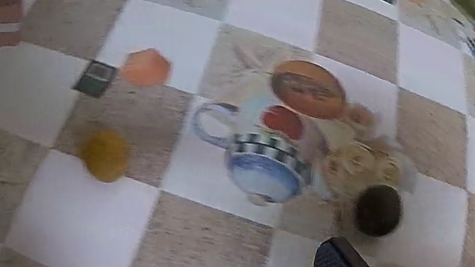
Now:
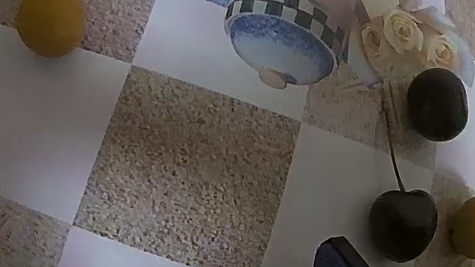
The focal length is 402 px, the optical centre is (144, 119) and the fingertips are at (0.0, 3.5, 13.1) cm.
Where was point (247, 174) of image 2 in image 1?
[237, 264]
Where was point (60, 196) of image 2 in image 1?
out of view
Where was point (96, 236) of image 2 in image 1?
out of view
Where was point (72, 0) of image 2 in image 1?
[118, 140]
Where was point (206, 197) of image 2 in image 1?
out of view
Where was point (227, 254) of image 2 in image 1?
out of view
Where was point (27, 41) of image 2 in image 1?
[87, 169]
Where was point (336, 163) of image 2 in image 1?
[301, 256]
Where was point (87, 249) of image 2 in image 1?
out of view
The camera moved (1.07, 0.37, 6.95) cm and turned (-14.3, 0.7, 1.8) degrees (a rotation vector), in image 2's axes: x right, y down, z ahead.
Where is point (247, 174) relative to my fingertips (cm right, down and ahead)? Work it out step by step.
Same point in image 1: (237, 264)
Lens distortion: too large to triangulate
Depth ≈ 13.6 cm
Right of the camera = (x − centre x) × depth ÷ focal length = (247 − 144) × 13.6 ÷ 402 = 3.5 cm
Down from the camera = (y − centre y) × depth ÷ focal length = (174 − 119) × 13.6 ÷ 402 = 1.9 cm
Offset = (right, down, depth) − fingertips = (3.5, 1.9, 13.6) − (0.0, 3.5, 13.1) = (3.5, -1.6, 0.5) cm
Is that point where the fingertips would close? maybe
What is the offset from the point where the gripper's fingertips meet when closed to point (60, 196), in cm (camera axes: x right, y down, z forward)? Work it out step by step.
Same point in image 1: out of view, so can't triangulate
Depth ≈ 13.5 cm
Right of the camera = (x − centre x) × depth ÷ focal length = (60 − 144) × 13.5 ÷ 402 = -2.8 cm
Down from the camera = (y − centre y) × depth ÷ focal length = (196 − 119) × 13.5 ÷ 402 = 2.6 cm
Offset = (right, down, depth) − fingertips = (-2.8, 2.6, 13.5) − (0.0, 3.5, 13.1) = (-2.8, -0.9, 0.4) cm
Is that point where the fingertips would close? maybe
